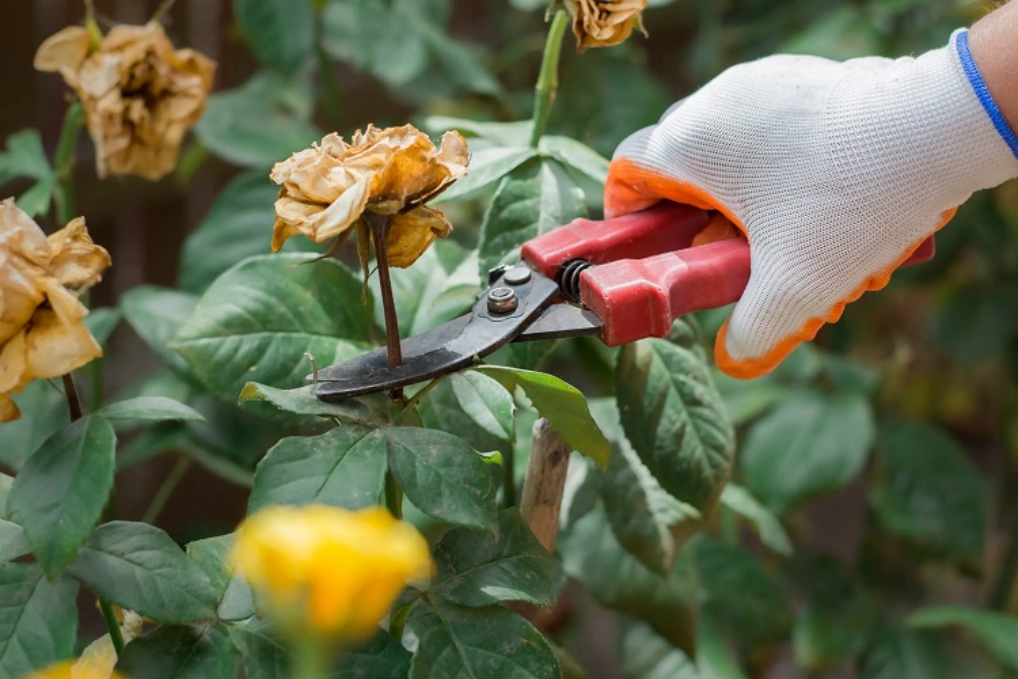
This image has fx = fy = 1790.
Under 1m from the camera, the pruning shears at column 570, row 296?
Answer: yes
What's the distance from my viewpoint to the metal blade of shears at column 441, row 344? No need to be exact.
Answer: roughly 0.58m
I'm checking: the green leaf at column 273, row 323 further than 1.5m from the camera?
Answer: no
The dried rose flower at column 369, row 188 is how far from the camera? No need to be exact.
Answer: roughly 0.52m
From the camera, how far is pixel column 587, row 251? No need to be exact.
Answer: roughly 0.62m
How far does the camera sit from pixel column 802, row 177? No need to be exact.
Answer: roughly 0.63m
